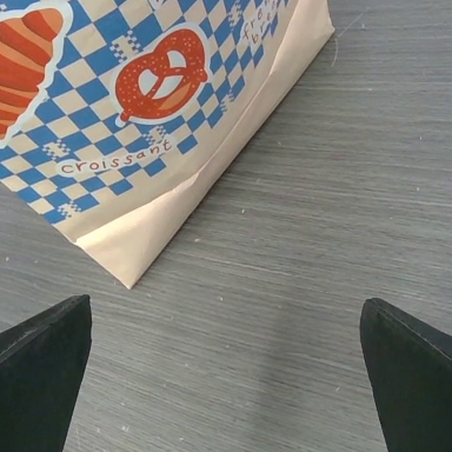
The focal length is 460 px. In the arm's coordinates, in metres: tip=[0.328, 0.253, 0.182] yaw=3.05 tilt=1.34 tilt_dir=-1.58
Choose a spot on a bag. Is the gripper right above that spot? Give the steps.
Bag: pixel (107, 87)
Going straight down, the gripper lands at: (322, 388)
Gap right in the image: about -0.059 m
Gap up in the image: about 0.117 m
Image right, in the arm's axes = (cos(yaw), sin(yaw)) = (cos(3.05), sin(3.05)) = (-0.996, 0.091)
Image up, in the arm's axes = (-sin(yaw), cos(yaw)) = (-0.091, -0.996)
Move = gap right * image right + gap up * image up = -0.059 * (-0.996, 0.091) + 0.117 * (-0.091, -0.996) = (0.048, -0.122) m
New position = tip + move = (0.328, 0.253) + (0.048, -0.122) = (0.376, 0.131) m
Length of the move = sqrt(0.048^2 + (-0.122)^2) = 0.131 m
Lined up (within 0.02 m)? 0.131 >= 0.02, so no
